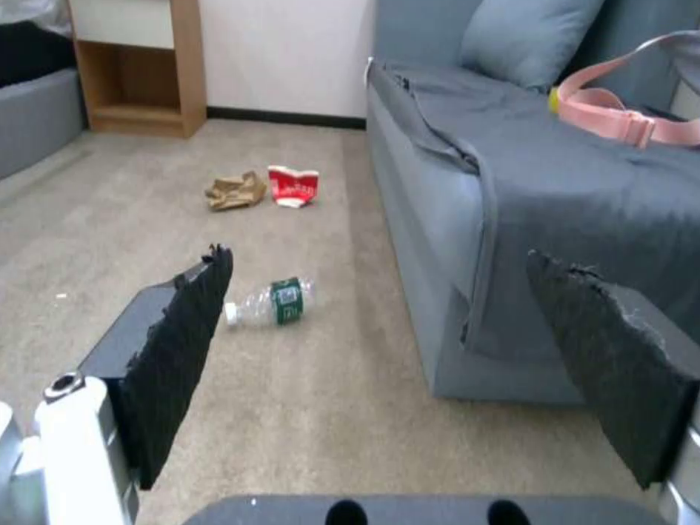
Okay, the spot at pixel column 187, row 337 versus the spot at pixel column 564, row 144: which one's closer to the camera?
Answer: The spot at pixel column 187, row 337, by the look of it.
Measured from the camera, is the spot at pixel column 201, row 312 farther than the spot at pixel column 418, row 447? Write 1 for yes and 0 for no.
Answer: 0
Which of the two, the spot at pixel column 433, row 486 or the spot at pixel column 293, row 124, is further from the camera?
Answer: The spot at pixel column 293, row 124 is the farther one.
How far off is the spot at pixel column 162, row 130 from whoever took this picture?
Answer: Approximately 156 centimetres.
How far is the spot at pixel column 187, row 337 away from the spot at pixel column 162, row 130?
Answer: It's about 172 centimetres.
